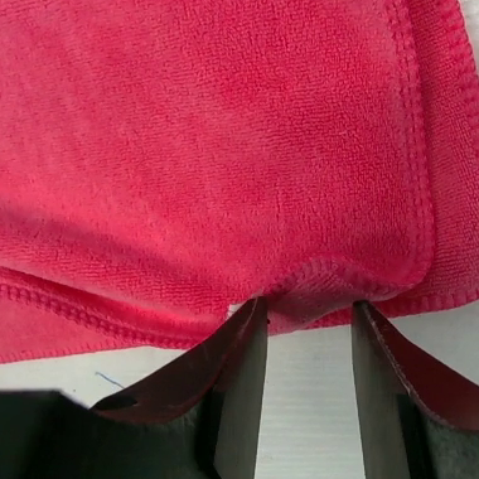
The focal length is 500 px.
Q1. Does the hand's line of travel pass the long pink-red cloth towel at pixel <158, 132> at a distance of 4.3 centimeters or less? (yes/no)
A1. no

